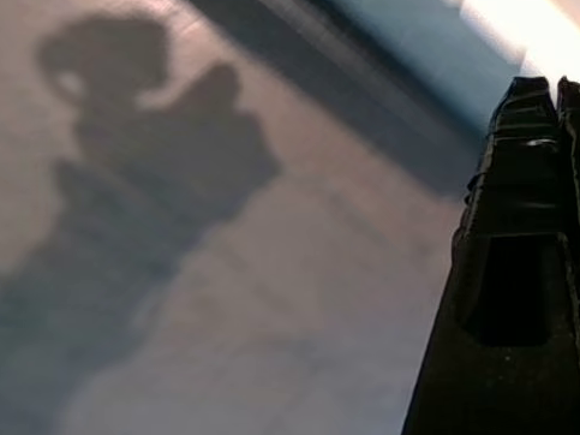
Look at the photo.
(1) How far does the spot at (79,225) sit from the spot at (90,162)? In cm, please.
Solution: 4.6 centimeters.
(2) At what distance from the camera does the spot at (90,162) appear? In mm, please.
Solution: 591 millimeters.
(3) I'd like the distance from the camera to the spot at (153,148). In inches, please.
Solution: 23.4 inches.
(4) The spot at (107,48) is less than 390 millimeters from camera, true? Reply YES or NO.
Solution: NO.
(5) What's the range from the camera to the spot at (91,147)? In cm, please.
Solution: 58.7 centimeters.
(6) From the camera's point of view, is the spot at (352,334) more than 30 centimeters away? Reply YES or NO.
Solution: YES.
